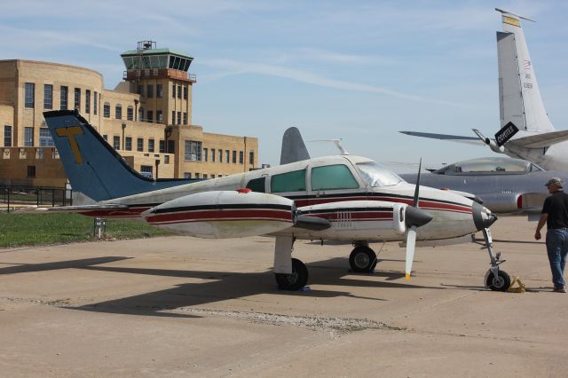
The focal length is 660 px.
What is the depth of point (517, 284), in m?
11.04
